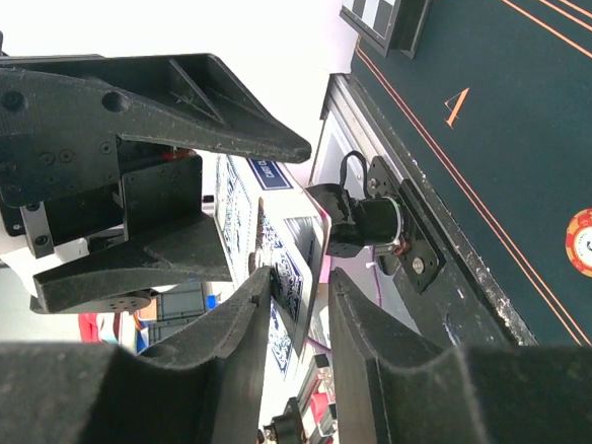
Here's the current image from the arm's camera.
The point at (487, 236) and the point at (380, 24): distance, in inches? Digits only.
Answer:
10.7
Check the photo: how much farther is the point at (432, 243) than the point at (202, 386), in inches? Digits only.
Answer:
16.2
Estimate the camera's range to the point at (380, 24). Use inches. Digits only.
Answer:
18.2
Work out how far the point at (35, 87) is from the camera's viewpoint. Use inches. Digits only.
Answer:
5.7
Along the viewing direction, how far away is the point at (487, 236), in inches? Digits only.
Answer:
14.9
